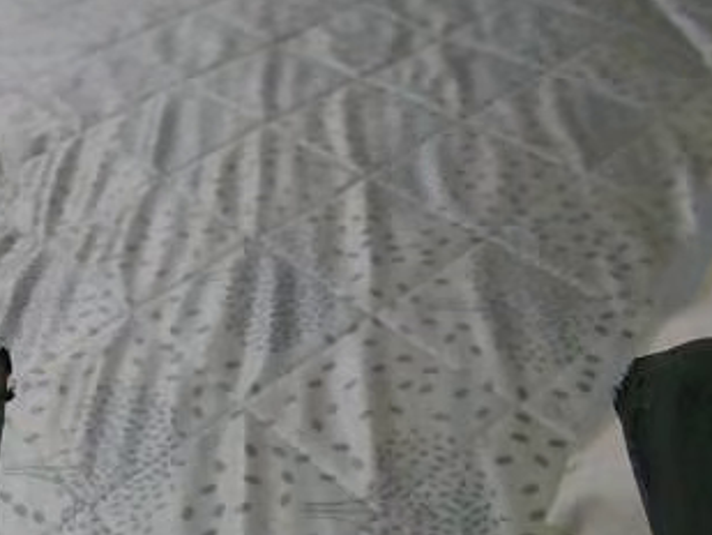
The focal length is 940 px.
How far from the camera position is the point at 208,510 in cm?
44.4

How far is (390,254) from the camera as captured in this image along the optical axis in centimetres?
58.7

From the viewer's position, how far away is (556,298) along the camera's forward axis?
0.56 m

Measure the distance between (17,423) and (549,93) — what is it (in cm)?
45.5

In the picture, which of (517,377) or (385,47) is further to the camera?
(385,47)

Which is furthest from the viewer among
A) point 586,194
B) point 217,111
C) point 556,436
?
point 217,111

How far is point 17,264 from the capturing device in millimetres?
587

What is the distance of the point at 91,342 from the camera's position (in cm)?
53.1

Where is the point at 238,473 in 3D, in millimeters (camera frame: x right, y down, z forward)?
(-59, 103, 461)

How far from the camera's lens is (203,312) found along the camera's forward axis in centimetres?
54.8

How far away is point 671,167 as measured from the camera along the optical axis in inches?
25.83

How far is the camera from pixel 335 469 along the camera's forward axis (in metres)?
0.46

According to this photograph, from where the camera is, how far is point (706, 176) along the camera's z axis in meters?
0.65

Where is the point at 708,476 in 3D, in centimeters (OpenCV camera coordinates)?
(3.2, 1.9, 8.9)

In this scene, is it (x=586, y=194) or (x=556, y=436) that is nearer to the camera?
(x=556, y=436)

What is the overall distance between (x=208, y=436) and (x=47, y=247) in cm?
20.0

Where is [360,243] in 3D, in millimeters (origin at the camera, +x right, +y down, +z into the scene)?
(2, -14, 595)

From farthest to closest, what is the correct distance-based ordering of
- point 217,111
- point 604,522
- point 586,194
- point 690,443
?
point 217,111 → point 586,194 → point 604,522 → point 690,443

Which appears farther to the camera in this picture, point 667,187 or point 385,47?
point 385,47

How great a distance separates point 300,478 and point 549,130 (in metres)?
0.34

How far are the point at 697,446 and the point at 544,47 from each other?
72.3cm

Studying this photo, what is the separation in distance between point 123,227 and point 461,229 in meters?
0.22

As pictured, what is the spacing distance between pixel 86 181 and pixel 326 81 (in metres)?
0.21
